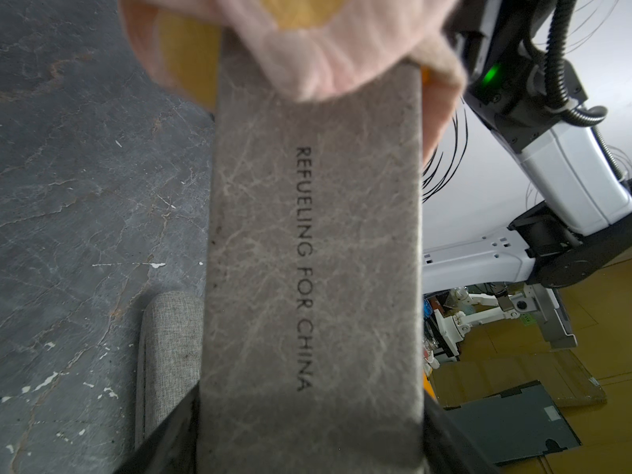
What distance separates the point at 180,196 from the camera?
14.05 inches

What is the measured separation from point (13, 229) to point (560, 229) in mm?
563

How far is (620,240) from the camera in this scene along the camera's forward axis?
0.314 meters

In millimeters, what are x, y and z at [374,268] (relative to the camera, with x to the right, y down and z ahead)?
(16, 8, 75)

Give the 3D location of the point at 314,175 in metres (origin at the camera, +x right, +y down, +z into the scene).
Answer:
(-0.001, -0.016, 0.075)

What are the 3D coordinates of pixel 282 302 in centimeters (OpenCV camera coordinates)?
(-1.0, 1.8, 7.6)

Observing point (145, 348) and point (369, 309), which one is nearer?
point (369, 309)

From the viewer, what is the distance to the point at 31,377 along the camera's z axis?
173 mm

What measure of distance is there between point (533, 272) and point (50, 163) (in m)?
0.582

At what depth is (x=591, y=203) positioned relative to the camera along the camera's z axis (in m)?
0.299

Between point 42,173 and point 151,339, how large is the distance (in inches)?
6.83

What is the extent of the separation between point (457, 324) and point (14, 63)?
4.963 feet

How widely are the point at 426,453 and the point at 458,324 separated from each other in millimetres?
1386

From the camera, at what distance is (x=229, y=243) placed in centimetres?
7.7

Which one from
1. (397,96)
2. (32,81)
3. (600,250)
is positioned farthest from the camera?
(600,250)

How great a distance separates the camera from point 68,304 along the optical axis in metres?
0.206

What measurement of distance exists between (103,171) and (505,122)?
414 millimetres

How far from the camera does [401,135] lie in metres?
0.073

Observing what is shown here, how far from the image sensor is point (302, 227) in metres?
0.076

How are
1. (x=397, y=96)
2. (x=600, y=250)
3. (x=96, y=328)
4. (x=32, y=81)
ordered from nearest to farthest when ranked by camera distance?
(x=397, y=96) → (x=96, y=328) → (x=32, y=81) → (x=600, y=250)

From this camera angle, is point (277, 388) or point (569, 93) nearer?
point (277, 388)

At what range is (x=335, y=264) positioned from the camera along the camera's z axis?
0.075 m

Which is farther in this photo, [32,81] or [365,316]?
[32,81]
